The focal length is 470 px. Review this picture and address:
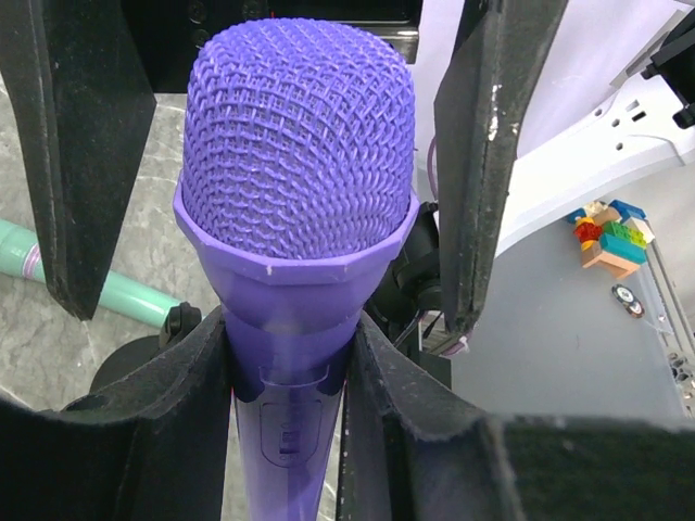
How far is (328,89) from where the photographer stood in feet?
0.227

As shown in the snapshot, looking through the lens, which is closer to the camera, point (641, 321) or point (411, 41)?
point (411, 41)

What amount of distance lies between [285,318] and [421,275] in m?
0.356

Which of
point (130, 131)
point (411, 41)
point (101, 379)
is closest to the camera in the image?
point (130, 131)

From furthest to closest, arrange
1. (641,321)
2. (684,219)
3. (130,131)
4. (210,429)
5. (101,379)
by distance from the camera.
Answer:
(684,219) → (641,321) → (101,379) → (130,131) → (210,429)

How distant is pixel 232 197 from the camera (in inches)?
2.95

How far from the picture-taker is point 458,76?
10.5 centimetres

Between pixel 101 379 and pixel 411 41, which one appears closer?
pixel 411 41

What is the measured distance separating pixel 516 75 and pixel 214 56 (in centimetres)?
5.4

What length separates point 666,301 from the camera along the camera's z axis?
2.606 ft

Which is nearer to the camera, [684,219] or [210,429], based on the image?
[210,429]

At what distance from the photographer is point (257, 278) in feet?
0.257

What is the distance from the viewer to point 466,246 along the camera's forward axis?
9.3cm

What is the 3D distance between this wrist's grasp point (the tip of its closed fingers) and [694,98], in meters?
0.342

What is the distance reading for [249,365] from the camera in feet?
0.365

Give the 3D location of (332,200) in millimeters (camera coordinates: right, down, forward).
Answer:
(-2, -9, 74)

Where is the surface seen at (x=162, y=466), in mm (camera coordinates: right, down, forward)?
(-27, 30, 65)

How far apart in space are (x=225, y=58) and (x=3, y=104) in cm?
58.4

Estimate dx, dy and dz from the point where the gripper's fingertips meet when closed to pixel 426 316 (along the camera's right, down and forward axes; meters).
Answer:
(0.103, 0.044, 0.384)

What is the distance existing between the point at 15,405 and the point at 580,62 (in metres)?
0.697

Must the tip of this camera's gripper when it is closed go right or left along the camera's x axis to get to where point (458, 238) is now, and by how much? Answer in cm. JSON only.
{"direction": "right", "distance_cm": 3.9}

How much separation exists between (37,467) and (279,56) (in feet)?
0.199

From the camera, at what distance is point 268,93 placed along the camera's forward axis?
0.068 metres

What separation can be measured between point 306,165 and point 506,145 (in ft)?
0.135

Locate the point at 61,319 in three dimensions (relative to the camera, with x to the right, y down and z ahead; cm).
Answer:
(-26.2, 5.4, 40.9)

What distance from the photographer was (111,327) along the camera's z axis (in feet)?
1.387

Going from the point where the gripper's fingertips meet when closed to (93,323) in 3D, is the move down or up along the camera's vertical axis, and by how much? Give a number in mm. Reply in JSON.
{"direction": "down", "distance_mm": 41}
